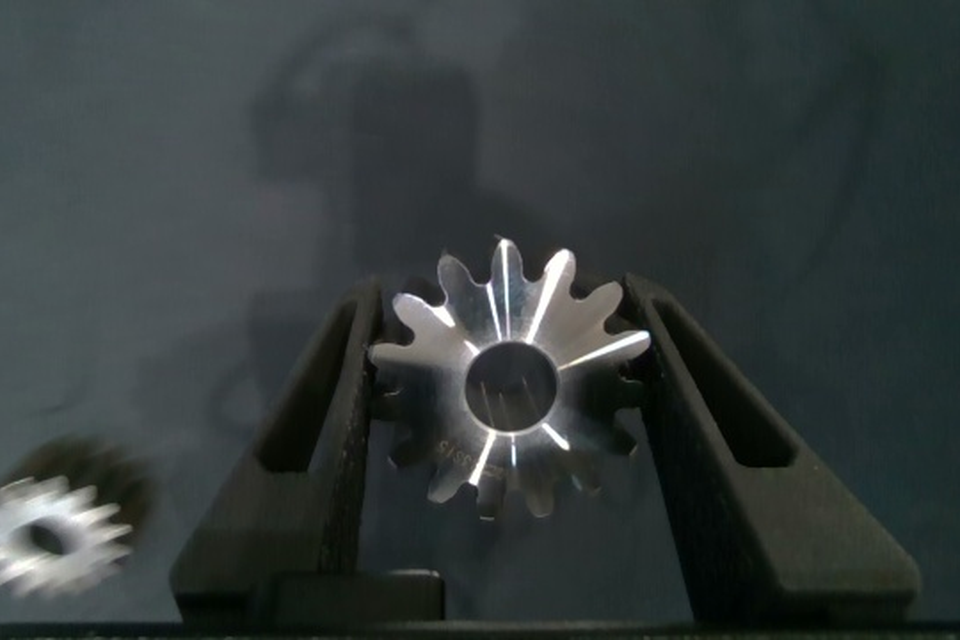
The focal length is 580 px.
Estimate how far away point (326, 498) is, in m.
0.072
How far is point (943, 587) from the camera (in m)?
0.246
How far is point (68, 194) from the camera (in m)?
0.158
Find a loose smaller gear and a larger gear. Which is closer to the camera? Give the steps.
Loose smaller gear: pixel (43, 532), depth ≈ 16.7 cm
Larger gear: pixel (511, 384), depth ≈ 10.0 cm
Depths: 10.0 < 16.7
Closer: larger gear
